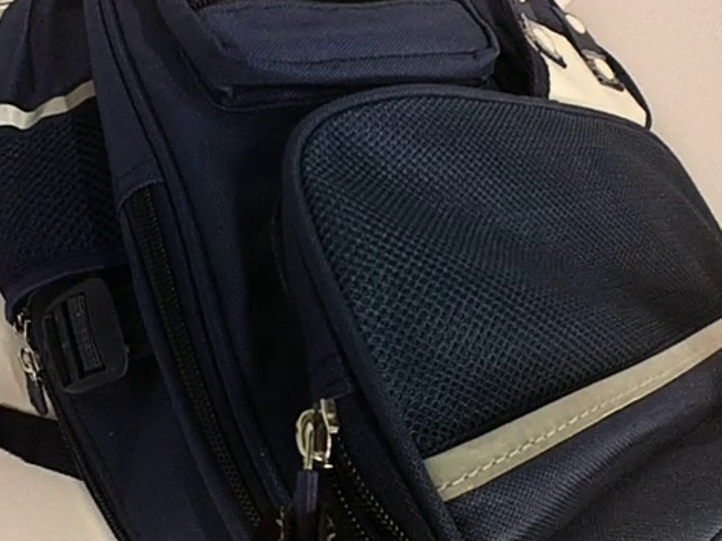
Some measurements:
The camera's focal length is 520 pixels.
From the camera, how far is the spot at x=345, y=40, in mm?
146mm
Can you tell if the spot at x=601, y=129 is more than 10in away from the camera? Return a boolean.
False
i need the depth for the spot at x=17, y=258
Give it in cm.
15cm
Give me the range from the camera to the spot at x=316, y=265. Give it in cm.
11cm
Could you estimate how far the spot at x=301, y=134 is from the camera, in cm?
12cm
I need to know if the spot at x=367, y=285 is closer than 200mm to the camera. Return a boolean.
True
